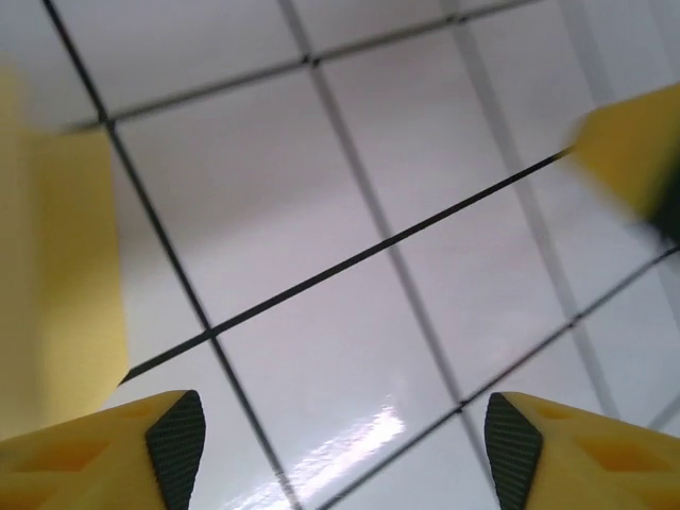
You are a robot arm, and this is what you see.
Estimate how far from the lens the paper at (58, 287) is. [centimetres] approx. 16.5cm
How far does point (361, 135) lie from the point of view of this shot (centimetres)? approx. 21.9cm
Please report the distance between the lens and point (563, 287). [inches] approx. 10.5in
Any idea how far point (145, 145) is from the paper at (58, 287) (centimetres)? approx. 6.8cm
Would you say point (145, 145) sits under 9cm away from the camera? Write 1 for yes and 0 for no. 0
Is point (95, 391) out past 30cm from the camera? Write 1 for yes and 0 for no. 0
